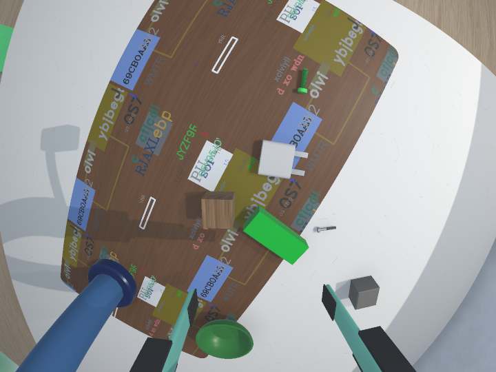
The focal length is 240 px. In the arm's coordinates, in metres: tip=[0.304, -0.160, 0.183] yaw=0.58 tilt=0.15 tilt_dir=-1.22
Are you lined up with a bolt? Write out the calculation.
Bolt: at (325, 229)
Where the gripper would land: (258, 235)
Gap right in the image ≈ 0.090 m
Gap up in the image ≈ -0.003 m
Image right, in the arm's axes = (cos(yaw), sin(yaw)) = (cos(0.58), sin(0.58)) = (0.836, 0.548)
Image up, in the arm's axes = (-sin(yaw), cos(yaw)) = (-0.548, 0.836)
Move = gap right * image right + gap up * image up = 0.090 * (0.836, 0.548) + (-0.003) * (-0.548, 0.836) = (0.077, 0.047) m
Target = tip + move = (0.304, -0.160) + (0.077, 0.047) = (0.381, -0.113) m
Distance to move = sqrt(0.077^2 + 0.047^2) = 0.090 m
Lined up (within 0.02 m)? 0.090 >= 0.02, so no
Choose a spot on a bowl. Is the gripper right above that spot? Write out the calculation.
Bowl: at (224, 339)
Where the gripper would land: (258, 235)
Gap right in the image ≈ -0.057 m
Gap up in the image ≈ -0.218 m
Image right, in the arm's axes = (cos(yaw), sin(yaw)) = (cos(0.58), sin(0.58)) = (0.836, 0.548)
Image up, in the arm's axes = (-sin(yaw), cos(yaw)) = (-0.548, 0.836)
Move = gap right * image right + gap up * image up = -0.057 * (0.836, 0.548) + (-0.218) * (-0.548, 0.836) = (0.072, -0.213) m
Target = tip + move = (0.304, -0.160) + (0.072, -0.213) = (0.376, -0.373) m
Distance to move = sqrt(0.072^2 + (-0.213)^2) = 0.225 m
Lined up (within 0.02 m)? 0.225 >= 0.02, so no
